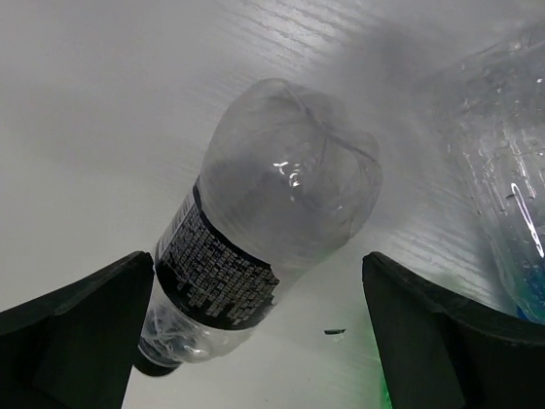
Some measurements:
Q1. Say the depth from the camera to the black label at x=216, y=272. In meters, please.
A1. 0.132

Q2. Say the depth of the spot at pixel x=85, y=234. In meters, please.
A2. 0.214

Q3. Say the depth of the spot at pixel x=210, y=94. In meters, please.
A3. 0.175

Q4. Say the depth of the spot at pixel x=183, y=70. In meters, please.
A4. 0.174

